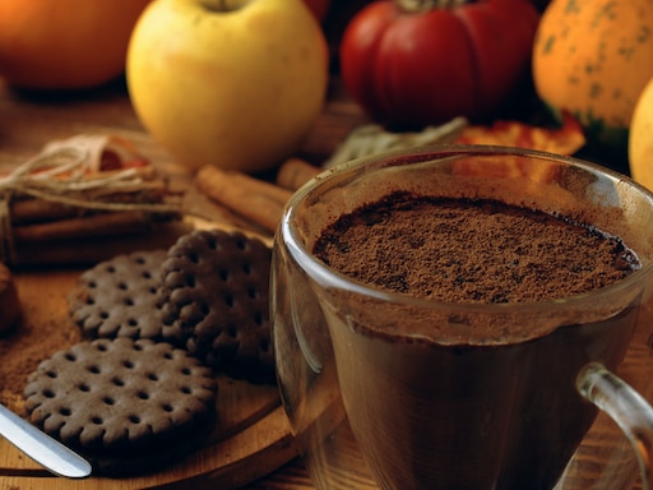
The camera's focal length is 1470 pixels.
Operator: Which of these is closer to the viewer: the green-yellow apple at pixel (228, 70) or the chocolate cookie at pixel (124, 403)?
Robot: The chocolate cookie
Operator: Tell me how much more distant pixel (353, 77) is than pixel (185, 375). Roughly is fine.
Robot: Approximately 209 mm
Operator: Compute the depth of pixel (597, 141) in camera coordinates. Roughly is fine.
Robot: Approximately 551 mm
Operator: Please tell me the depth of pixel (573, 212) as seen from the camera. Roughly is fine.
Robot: Approximately 367 mm
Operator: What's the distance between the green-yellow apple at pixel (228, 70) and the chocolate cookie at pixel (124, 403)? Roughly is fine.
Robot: Approximately 184 mm
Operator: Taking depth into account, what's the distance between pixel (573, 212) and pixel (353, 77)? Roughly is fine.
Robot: Approximately 257 mm
